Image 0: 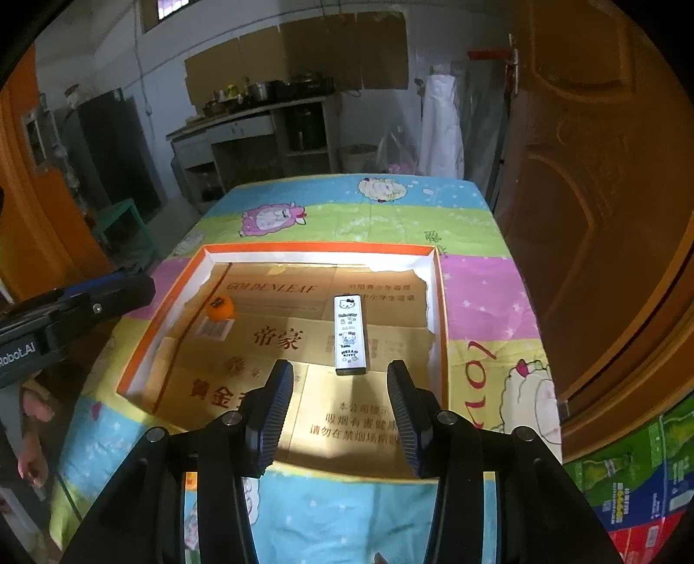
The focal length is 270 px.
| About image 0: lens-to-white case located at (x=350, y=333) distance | 9.1 inches. |
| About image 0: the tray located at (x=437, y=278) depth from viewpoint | 9.9 inches. |
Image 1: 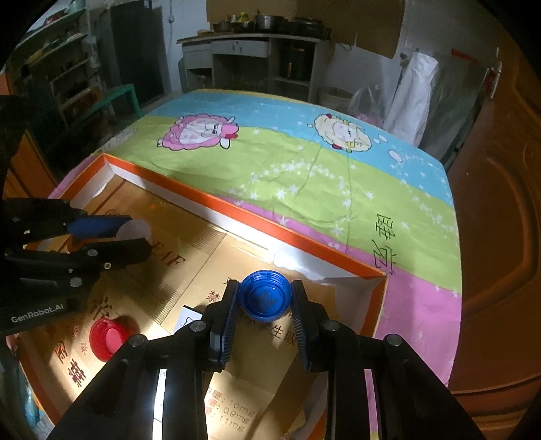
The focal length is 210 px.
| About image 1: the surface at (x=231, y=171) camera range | 8.0 inches. |
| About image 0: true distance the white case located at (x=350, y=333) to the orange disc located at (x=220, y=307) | 5.6 inches. |
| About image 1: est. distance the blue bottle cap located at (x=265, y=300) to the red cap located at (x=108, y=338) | 4.3 inches. |
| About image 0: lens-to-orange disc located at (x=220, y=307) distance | 10.4 inches. |
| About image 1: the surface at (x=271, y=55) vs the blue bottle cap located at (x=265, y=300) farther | The surface at (x=271, y=55). |
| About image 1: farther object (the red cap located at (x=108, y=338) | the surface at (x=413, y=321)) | The surface at (x=413, y=321). |
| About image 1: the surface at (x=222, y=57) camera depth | 48.3 inches. |
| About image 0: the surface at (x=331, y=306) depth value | 10.6 inches. |
